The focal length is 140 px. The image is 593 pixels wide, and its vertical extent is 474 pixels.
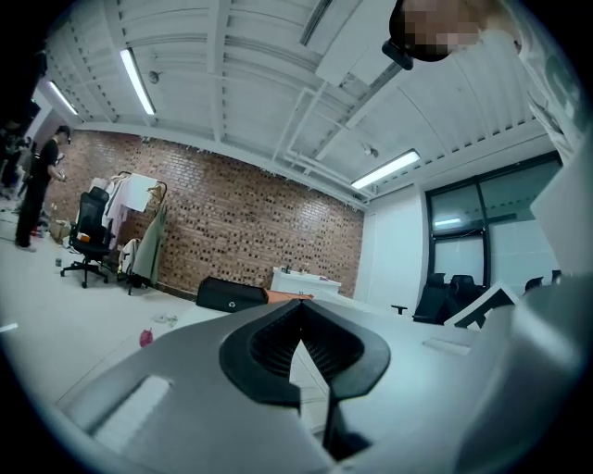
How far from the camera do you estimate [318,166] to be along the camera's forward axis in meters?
2.193

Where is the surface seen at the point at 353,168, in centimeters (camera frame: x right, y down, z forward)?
(102.5, -123.0, 235.4)

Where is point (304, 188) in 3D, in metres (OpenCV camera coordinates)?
(0.117, -0.868, 2.567)

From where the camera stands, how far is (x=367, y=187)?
266.0cm

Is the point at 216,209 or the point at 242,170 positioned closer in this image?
the point at 216,209

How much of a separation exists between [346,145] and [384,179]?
1119 millimetres

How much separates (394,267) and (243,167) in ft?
10.151

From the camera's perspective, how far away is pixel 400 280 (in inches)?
74.16

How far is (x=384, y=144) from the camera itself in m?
1.671

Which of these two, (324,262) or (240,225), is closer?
(240,225)

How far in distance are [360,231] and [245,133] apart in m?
3.027

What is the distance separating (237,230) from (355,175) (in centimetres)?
239.3

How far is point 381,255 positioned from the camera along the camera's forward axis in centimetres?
238.1

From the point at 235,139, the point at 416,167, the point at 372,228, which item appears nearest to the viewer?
the point at 416,167

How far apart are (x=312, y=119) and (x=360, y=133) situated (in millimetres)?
704

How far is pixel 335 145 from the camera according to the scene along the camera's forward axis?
1962 mm

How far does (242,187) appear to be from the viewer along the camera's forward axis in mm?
2145

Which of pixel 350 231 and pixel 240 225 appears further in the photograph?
pixel 350 231

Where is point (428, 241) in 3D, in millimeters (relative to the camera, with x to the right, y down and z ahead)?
(2120, 116, 1787)

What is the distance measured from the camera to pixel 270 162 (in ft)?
7.547

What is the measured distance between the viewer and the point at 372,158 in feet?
6.599

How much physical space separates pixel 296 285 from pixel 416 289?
1765 mm

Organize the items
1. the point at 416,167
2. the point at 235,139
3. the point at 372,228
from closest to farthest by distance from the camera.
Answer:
the point at 416,167, the point at 235,139, the point at 372,228
